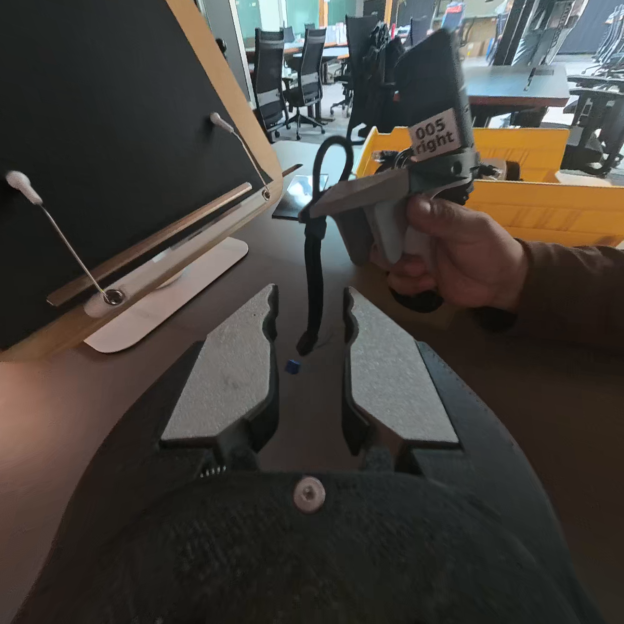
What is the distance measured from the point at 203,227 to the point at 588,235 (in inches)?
16.09

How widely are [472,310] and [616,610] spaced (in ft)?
0.723

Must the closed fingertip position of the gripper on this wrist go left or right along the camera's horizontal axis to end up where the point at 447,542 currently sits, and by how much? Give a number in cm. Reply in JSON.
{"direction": "right", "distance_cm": 2.3}

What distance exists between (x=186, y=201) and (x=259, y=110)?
8.645 ft

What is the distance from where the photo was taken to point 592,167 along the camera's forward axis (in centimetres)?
151.2

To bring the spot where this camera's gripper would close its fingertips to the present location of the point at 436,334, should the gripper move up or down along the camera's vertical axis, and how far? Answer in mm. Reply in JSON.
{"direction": "down", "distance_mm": 38}

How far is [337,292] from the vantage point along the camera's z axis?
317 mm

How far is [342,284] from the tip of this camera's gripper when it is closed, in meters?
0.179

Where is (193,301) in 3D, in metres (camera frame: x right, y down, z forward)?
(-0.143, -0.013, 0.318)

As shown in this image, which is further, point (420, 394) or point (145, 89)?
point (145, 89)

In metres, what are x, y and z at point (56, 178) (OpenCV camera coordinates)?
(-0.179, -0.093, 0.183)

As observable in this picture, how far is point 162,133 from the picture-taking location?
23.8 cm

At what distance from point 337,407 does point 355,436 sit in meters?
0.154

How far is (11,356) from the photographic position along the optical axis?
164 mm

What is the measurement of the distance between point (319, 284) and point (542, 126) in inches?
94.62

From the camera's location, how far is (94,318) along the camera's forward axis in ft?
0.635

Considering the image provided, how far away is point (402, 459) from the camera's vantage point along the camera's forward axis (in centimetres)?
6.4

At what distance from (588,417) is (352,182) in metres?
0.255

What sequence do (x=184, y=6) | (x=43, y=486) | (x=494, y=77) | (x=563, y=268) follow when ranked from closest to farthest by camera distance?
(x=43, y=486)
(x=563, y=268)
(x=184, y=6)
(x=494, y=77)

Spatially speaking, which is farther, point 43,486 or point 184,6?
point 184,6

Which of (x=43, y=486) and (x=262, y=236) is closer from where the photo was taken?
(x=43, y=486)

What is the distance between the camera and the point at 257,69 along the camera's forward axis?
2092 mm

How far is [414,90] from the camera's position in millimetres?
209

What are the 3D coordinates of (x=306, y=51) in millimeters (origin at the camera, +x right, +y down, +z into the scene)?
(-59, -2840, 2858)

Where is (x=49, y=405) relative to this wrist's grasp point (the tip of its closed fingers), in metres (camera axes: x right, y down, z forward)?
(-0.234, 0.098, 0.080)

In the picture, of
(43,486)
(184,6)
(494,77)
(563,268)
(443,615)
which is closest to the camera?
(443,615)

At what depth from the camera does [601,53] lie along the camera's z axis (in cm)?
362.0
